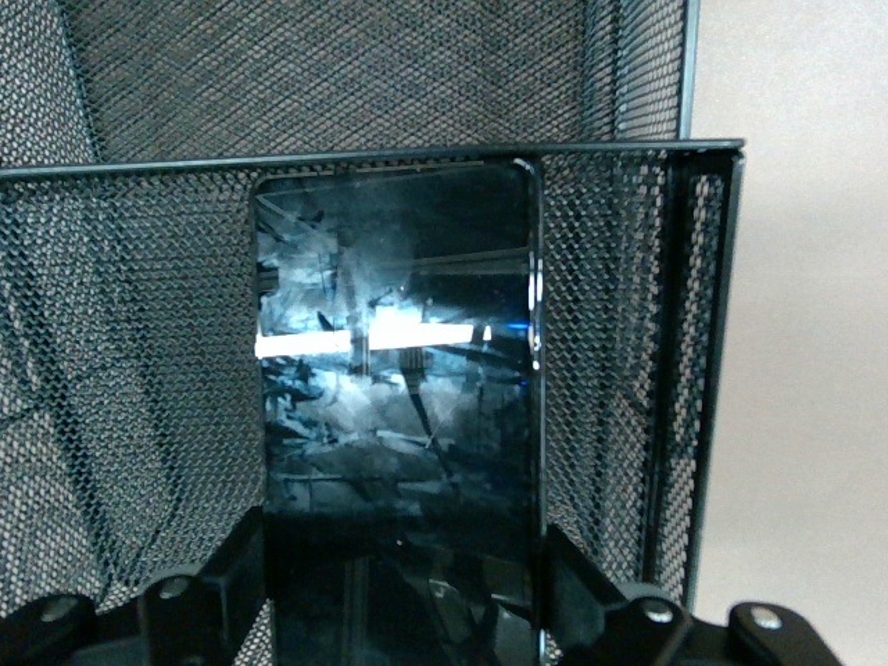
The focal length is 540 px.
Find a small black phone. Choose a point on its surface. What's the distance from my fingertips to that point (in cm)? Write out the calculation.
Where the fingertips would meet: at (412, 530), depth ≈ 16.4 cm
Small black phone: at (398, 276), depth ≈ 12.9 cm
Ahead = object depth − fingertip depth = 12.9 − 16.4 = -3.5 cm
Right of the fingertips ≈ -0.1 cm
Down from the fingertips ≈ -7.4 cm
Straight-line distance = √(ahead² + right² + down²) = √((-3.5)² + (-0.1)² + (-7.4)²) = 8.2 cm
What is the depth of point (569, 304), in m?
0.245
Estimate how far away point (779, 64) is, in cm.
25.0
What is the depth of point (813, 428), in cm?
30.6
